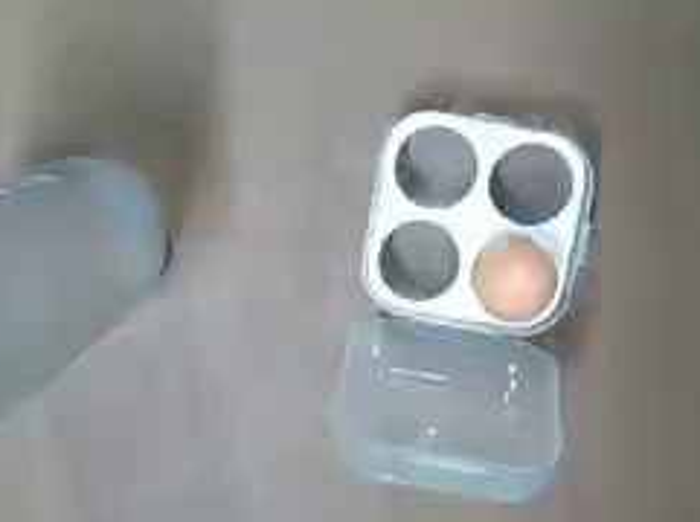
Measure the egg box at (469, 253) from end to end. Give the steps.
Real size ≈ 18.4 cm
Edge pixels: (438, 492), (488, 116)
Size in the image = √((488 − 438)² + (492 − 116)²) = 379 px
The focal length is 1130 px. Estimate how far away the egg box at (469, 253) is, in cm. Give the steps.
Distance from the camera = focal length × real size / size in the image = 1130 × 18.4 / 379 = 54.9 cm
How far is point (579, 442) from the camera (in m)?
0.612
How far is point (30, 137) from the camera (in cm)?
58.6
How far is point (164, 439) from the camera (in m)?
0.624
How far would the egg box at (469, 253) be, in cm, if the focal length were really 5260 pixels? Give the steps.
Distance from the camera = focal length × real size / size in the image = 5260 × 18.4 / 379 = 255.4 cm
